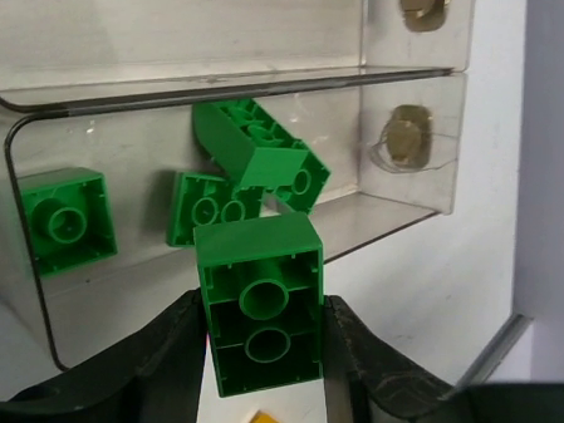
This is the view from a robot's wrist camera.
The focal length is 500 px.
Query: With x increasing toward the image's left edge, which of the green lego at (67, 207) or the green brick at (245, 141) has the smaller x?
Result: The green brick
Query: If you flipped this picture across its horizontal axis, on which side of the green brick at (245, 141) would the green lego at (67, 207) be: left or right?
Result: Left
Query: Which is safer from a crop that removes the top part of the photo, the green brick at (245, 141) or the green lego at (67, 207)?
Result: The green lego
